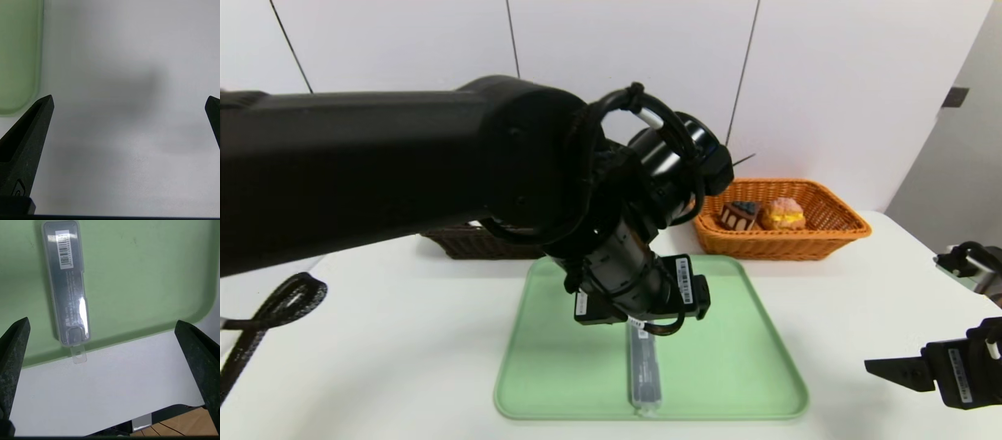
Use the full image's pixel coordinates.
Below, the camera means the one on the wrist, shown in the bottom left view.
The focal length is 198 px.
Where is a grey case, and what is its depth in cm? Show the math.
Pixel: (67, 283)
Endpoints: (50, 285), (83, 281)
Apparent size = sqrt((83 - 50)^2 + (285 - 281)^2) = 33 px
Physical size: about 3.3 cm
Distance = focal length * physical size / apparent size = 198 * 3.3 / 33 = 19.8 cm
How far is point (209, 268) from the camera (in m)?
0.257
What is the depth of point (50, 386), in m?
0.247
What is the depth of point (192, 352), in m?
0.102
